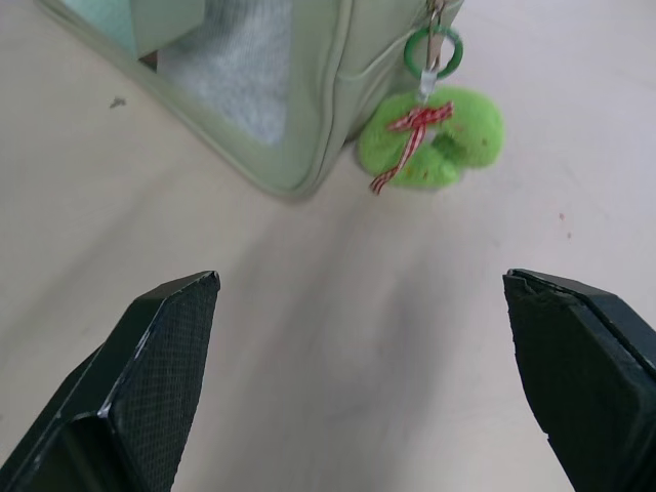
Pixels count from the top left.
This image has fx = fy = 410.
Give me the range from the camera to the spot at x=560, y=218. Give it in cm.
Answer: 21.6 cm
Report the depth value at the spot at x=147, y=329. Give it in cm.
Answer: 6.7 cm
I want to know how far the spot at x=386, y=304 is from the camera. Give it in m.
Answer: 0.185 m
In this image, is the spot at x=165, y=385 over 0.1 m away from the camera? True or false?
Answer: false
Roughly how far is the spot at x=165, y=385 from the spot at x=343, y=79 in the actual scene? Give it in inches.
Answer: 5.0 in
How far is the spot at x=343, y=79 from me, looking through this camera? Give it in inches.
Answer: 6.1 in
